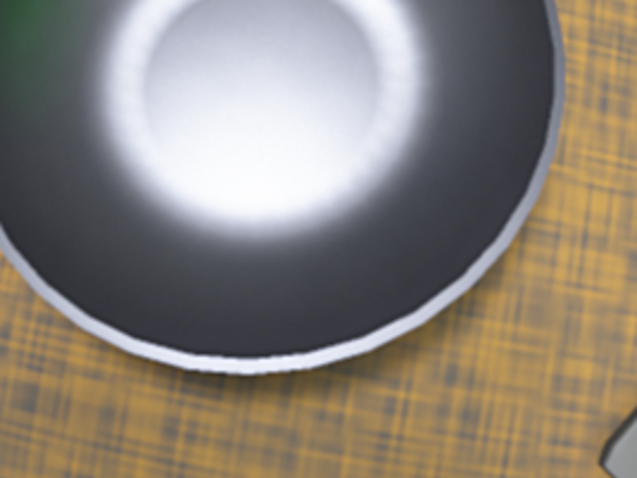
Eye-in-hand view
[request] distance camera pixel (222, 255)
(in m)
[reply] 0.21
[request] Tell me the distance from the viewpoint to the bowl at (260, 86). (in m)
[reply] 0.22
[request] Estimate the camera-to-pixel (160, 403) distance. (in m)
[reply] 0.21
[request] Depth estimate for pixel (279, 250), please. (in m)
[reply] 0.21
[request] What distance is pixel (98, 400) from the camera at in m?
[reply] 0.21
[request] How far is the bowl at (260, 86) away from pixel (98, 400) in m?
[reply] 0.10
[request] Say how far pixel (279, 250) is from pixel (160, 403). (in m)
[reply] 0.06
